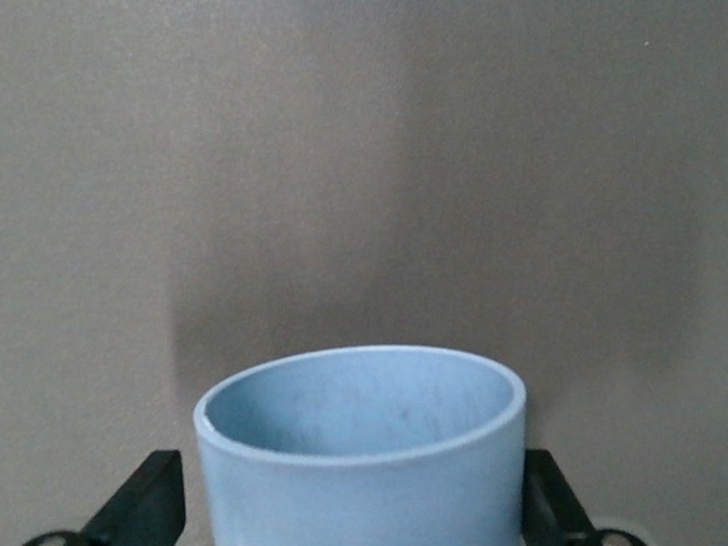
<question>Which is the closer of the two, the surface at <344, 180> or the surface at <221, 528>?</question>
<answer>surface at <221, 528></answer>
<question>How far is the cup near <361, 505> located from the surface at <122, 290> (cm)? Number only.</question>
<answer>10.8</answer>
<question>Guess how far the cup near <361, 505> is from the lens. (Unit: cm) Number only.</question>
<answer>10.8</answer>
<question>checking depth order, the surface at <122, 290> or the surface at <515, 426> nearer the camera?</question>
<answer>surface at <515, 426></answer>
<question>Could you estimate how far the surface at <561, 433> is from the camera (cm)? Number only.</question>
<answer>17.7</answer>
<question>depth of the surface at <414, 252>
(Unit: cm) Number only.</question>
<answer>17.6</answer>
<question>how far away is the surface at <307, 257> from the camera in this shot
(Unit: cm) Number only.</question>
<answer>17.6</answer>
